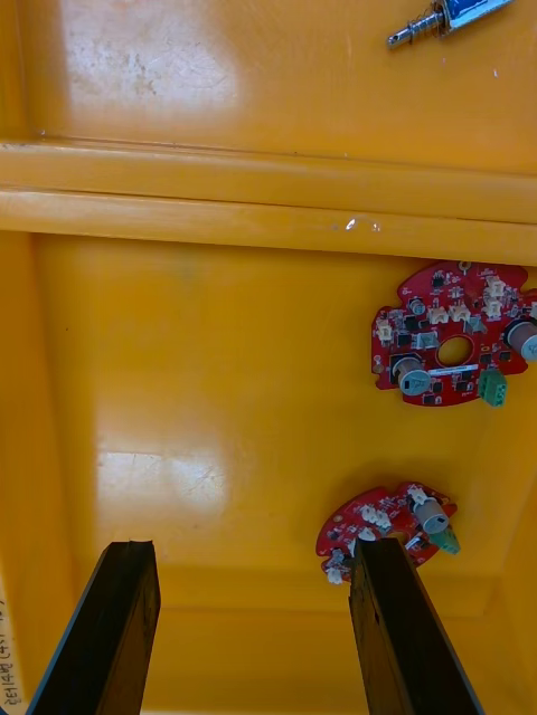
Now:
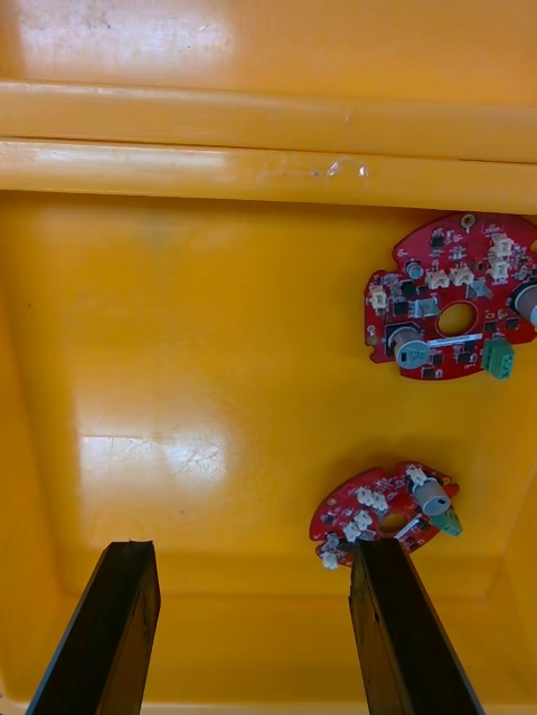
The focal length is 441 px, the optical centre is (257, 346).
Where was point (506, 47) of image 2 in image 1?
[497, 118]
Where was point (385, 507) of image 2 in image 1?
[388, 525]
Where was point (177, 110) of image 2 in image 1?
[220, 173]
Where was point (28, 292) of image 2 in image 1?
[66, 318]
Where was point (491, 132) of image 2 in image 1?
[484, 197]
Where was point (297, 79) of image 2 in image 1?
[316, 140]
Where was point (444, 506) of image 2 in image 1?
[443, 525]
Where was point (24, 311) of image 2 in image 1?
[61, 335]
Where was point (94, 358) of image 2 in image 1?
[122, 379]
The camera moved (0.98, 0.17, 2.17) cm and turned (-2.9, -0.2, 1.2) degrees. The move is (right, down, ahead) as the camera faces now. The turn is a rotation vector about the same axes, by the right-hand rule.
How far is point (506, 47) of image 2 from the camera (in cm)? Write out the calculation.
In image 1: (497, 118)
Lens distortion: too large to triangulate
Estimated depth: about 17.7 cm
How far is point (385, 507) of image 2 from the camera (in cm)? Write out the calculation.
In image 1: (388, 525)
Lens distortion: small
With the camera's turn undone = (388, 525) rotated by (2.9, 0.2, -1.2) degrees = (391, 497)
Disparity in y = 497 - 507 = -10 px
Pixels from centre = 497 - 346 = 151 px
Depth = (focal length * move down - pixels from centre * move ahead) / disparity = (441 * 0.17 - 151 * 2.17) / (-10) = (74.97 - 327.67) / (-10) = -252.7 / (-10) = 25.3 cm
